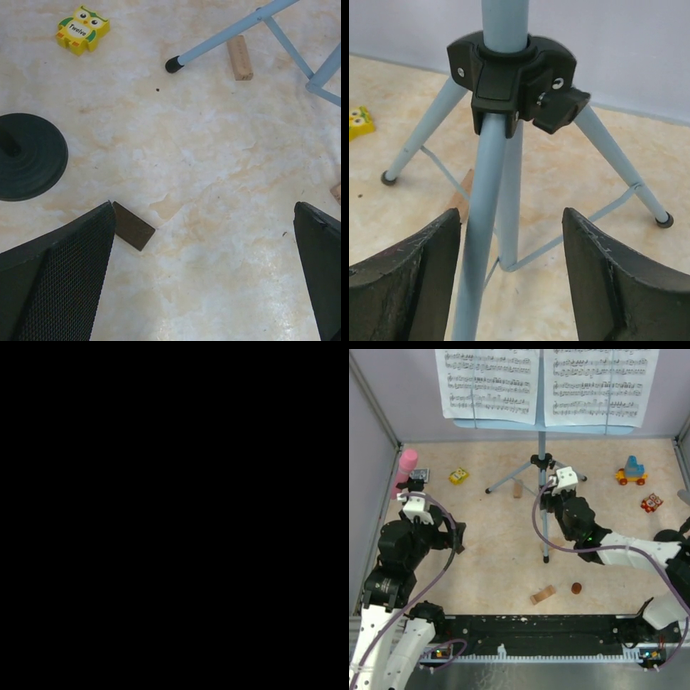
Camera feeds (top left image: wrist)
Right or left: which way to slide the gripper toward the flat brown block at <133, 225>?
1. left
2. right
1
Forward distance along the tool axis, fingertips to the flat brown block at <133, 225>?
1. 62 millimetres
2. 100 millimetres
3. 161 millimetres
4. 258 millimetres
2
